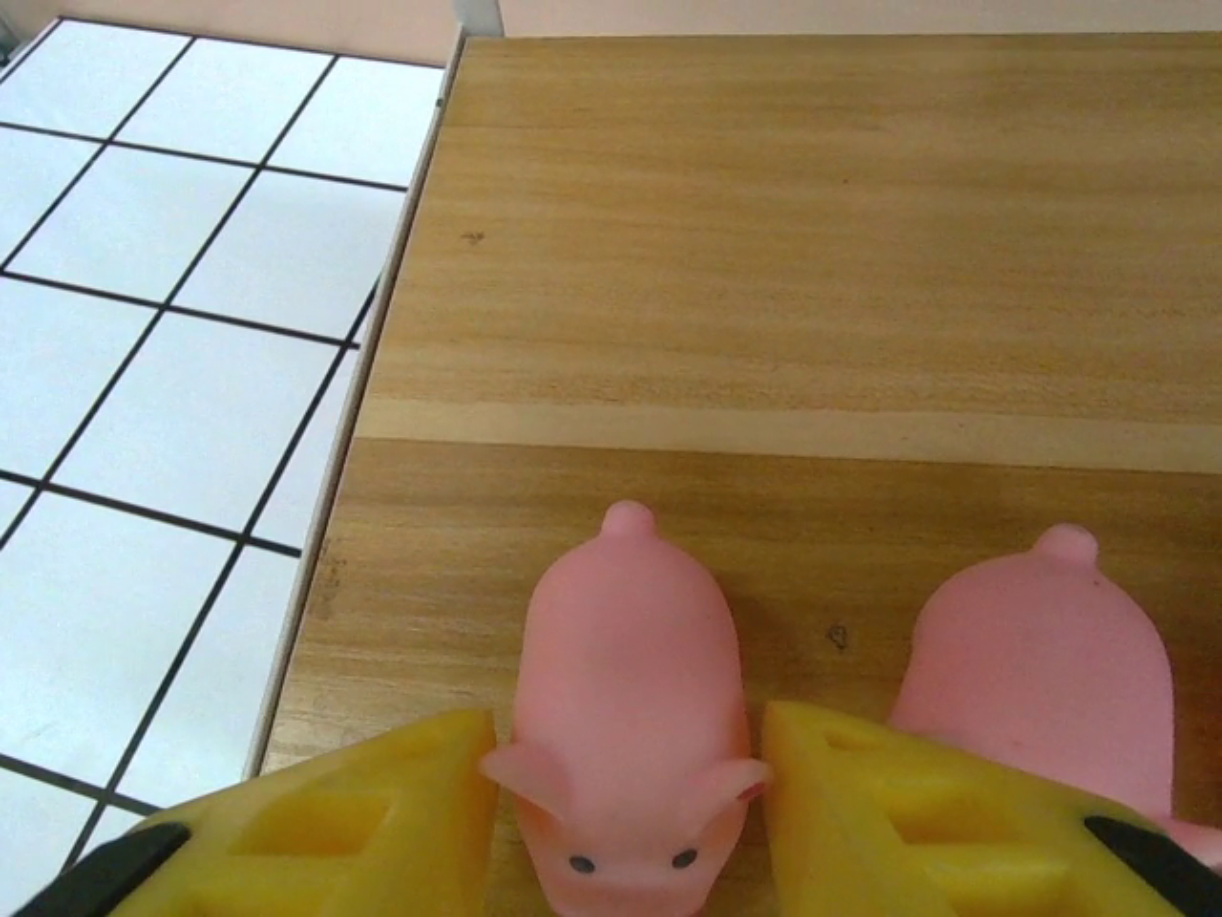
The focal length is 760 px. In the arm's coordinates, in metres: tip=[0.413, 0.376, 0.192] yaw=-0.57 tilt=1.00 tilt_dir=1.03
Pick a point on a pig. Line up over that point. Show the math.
Pig: at (627, 660)
Where the gripper would land: (627, 745)
Offset right in the image ≈ 0.001 m
Offset up in the image ≈ 0.006 m
Image right, in the arm's axes = (cos(yaw), sin(yaw)) = (cos(-0.57), sin(-0.57)) = (0.842, -0.540)
Image up, in the arm's axes = (-sin(yaw), cos(yaw)) = (0.540, 0.842)
Move = offset right × image right + offset up × image up = 0.001 × (0.842, -0.540) + 0.006 × (0.540, 0.842) = (0.004, 0.005) m
New position = tip + move = (0.413, 0.376) + (0.004, 0.005) = (0.417, 0.381) m
Distance to move = √(0.004² + 0.005²) = 0.006 m
Lined up to begin with (within 0.02 m)? 0.006 < 0.02, so yes
